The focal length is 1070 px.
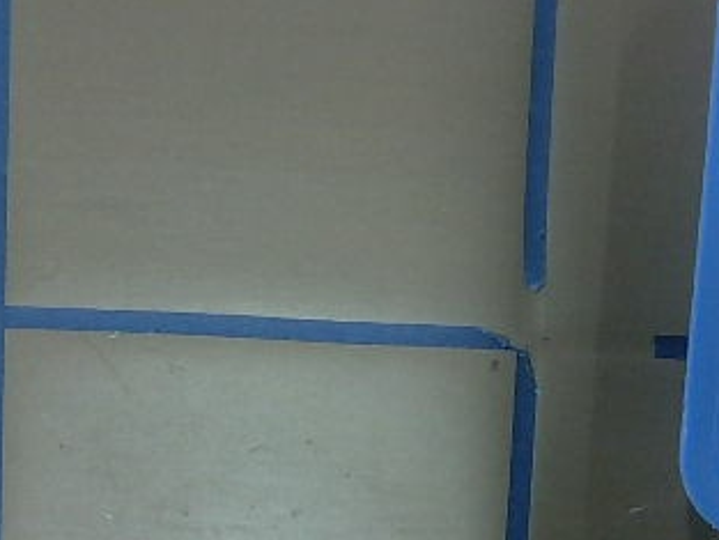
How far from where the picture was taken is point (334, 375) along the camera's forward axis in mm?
480

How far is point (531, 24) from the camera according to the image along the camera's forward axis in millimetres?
473

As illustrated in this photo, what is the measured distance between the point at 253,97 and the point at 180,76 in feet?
0.111

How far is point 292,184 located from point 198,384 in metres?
0.099

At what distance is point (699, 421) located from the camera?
16.99 inches

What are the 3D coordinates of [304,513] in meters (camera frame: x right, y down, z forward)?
(-0.025, 0.111, 0.481)

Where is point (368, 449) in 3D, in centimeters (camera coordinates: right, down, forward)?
(0.4, 8.1, 47.8)

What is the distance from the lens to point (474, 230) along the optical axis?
0.474 m

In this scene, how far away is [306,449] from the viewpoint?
481 mm

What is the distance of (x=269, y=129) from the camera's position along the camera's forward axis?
485 millimetres

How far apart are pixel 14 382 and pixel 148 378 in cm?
6.1

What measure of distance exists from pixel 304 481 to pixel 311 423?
0.026 meters

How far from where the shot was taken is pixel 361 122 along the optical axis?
1.575 feet

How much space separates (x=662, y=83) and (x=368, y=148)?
132 mm

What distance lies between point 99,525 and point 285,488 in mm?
87

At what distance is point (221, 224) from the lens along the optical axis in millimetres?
486

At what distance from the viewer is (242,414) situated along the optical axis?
1.589 feet

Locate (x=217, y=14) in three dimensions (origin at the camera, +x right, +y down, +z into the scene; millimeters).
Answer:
(-62, -111, 487)
